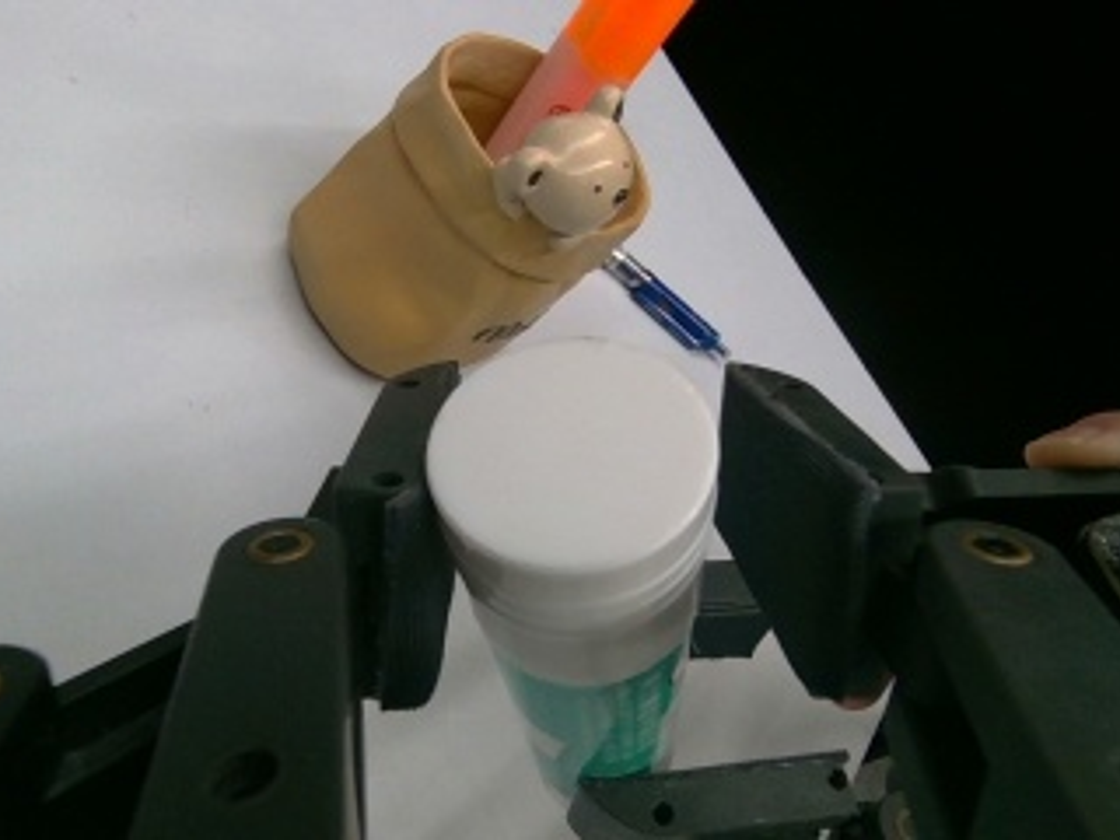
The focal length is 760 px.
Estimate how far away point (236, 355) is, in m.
0.201
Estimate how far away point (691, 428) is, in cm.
8.7
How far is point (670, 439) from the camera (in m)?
0.087
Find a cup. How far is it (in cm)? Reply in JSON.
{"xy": [572, 453], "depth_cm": 8.6}
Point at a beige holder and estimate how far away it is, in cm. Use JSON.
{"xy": [432, 274], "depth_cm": 19.7}
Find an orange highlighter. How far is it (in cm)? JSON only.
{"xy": [614, 36], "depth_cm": 20.3}
